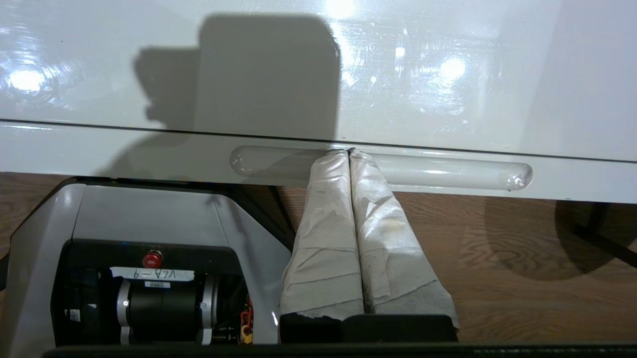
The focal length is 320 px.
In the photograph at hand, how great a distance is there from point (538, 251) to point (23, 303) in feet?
3.631

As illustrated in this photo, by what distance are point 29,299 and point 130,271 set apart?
0.519 feet

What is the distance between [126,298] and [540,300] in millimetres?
1028

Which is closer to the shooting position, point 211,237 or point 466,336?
point 211,237

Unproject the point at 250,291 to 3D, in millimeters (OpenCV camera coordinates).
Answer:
(-114, 180, 524)

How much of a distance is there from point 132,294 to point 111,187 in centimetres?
22.6

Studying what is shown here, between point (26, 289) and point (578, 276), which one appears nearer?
point (26, 289)

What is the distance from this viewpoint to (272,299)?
0.531 metres

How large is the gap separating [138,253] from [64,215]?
4.48 inches

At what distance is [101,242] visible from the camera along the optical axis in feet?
1.582

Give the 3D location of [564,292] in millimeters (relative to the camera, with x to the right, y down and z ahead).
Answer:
(691, 312, 900)

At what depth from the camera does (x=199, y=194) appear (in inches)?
18.33

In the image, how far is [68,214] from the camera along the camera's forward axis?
0.463m

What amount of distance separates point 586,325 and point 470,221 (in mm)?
538

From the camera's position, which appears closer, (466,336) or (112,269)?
(112,269)

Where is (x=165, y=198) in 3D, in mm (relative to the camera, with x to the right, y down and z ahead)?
(-223, 24, 463)

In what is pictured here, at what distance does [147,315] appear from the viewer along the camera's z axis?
1.880 feet

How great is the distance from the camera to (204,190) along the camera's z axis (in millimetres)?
468

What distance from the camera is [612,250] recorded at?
30.66 inches

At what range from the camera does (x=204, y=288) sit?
58.3cm

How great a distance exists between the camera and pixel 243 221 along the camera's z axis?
0.485 meters
